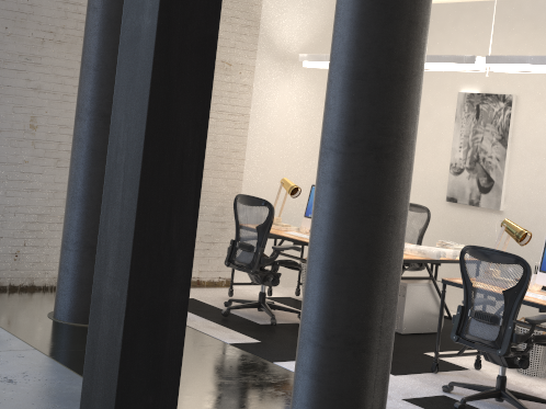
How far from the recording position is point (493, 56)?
8.07 metres

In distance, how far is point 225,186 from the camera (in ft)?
33.2

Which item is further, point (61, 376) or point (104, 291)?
point (61, 376)

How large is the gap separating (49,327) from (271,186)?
11.8ft

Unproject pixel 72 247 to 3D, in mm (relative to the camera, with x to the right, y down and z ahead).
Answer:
(-1596, 340, 7725)

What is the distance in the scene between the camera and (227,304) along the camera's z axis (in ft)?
29.8

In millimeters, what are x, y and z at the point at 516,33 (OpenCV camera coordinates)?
(2490, -1751, 9967)

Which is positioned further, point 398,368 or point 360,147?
point 398,368

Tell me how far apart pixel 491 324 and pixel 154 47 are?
494 centimetres

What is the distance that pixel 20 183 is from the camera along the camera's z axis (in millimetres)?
8718

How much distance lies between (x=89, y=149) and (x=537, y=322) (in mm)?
3588

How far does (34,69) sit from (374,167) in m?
4.50

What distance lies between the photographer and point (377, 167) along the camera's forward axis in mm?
5201

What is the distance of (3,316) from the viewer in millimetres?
7699

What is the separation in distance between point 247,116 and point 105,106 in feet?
9.08

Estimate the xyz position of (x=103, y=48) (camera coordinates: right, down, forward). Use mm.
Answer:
(-1340, -1230, 7578)

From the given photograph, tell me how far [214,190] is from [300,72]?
165 centimetres

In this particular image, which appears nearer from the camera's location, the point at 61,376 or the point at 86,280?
the point at 61,376

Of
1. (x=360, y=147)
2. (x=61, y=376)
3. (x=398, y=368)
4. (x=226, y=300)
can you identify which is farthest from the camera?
(x=226, y=300)

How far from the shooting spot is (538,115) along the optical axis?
31.9ft

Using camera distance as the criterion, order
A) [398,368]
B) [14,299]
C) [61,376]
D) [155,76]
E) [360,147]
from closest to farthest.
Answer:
1. [155,76]
2. [360,147]
3. [61,376]
4. [398,368]
5. [14,299]

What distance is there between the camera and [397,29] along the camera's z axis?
5148 mm

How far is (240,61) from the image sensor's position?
10027 millimetres
